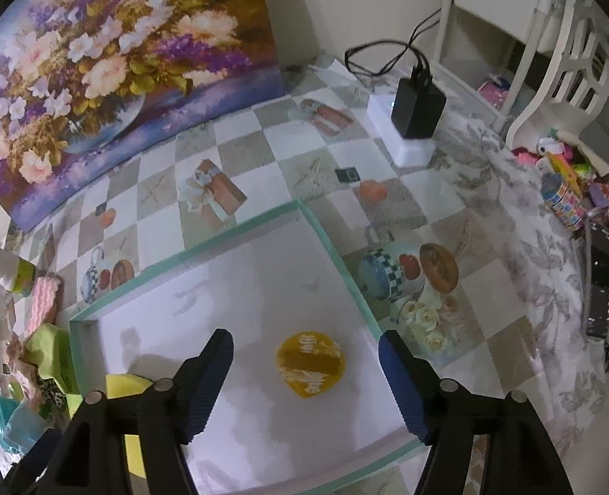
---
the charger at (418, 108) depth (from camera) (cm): 21.9
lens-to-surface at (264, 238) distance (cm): 24.7
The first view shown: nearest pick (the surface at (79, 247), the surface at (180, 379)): surface at (180, 379)
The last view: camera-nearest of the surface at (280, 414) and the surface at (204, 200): surface at (280, 414)
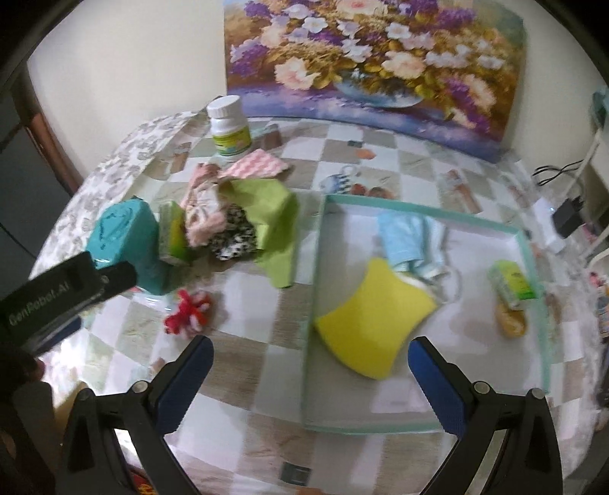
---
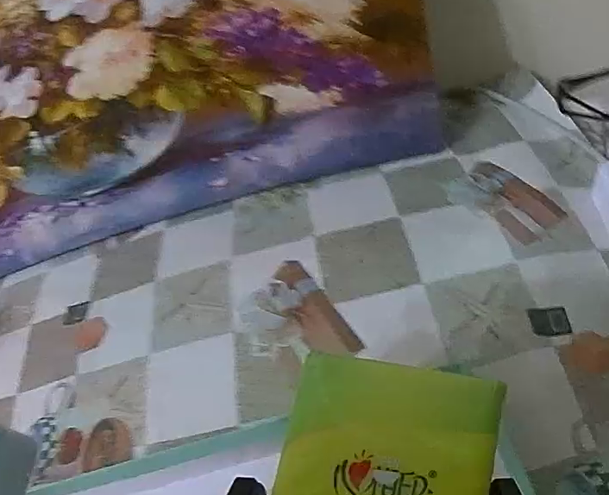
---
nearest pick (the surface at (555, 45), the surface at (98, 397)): surface at (98, 397)
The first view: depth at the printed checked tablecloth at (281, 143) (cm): 30.3
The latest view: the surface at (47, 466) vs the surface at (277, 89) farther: surface at (277, 89)
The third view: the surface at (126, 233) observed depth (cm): 45.6
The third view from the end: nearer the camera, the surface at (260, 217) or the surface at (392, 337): surface at (392, 337)
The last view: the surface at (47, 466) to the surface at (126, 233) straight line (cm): 21.7
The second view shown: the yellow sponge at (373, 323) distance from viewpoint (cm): 18.2
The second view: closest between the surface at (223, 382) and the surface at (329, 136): surface at (223, 382)
